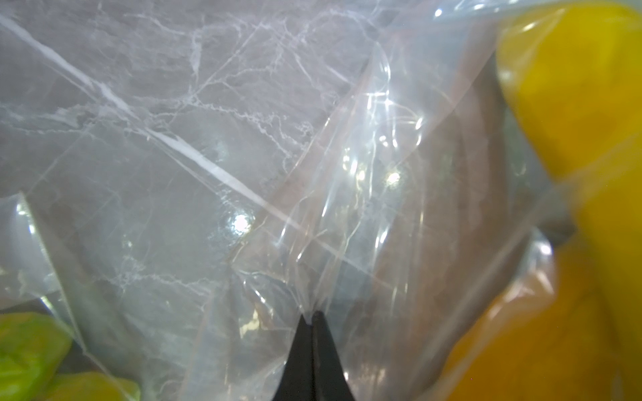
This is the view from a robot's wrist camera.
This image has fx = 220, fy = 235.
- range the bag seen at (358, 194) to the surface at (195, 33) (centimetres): 10.5
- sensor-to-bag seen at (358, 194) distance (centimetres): 9.9
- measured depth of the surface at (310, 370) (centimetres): 6.5
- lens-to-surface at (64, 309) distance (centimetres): 11.4
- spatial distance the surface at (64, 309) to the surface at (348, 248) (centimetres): 14.6
